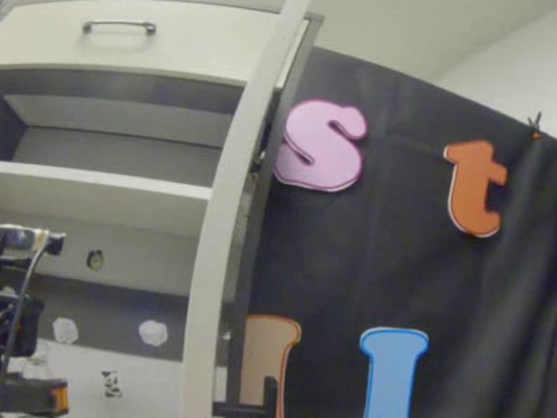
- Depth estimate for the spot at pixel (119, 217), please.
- 57.1 centimetres.
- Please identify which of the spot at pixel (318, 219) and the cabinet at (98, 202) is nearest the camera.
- That would be the cabinet at (98, 202).
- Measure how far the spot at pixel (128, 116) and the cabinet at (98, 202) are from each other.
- Best guess: 16.9 centimetres.
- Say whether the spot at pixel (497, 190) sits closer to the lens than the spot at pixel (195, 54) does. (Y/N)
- N.
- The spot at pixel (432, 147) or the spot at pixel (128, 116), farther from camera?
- I think the spot at pixel (432, 147).
